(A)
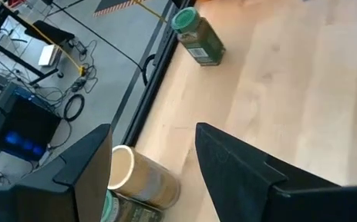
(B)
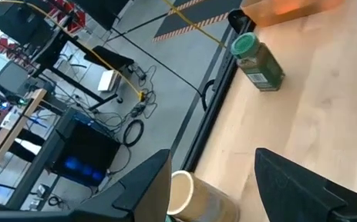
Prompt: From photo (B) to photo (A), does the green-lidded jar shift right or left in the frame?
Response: left

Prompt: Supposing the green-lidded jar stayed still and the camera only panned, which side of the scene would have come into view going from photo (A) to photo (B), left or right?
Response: left

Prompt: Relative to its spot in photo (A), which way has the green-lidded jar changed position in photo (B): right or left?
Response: right

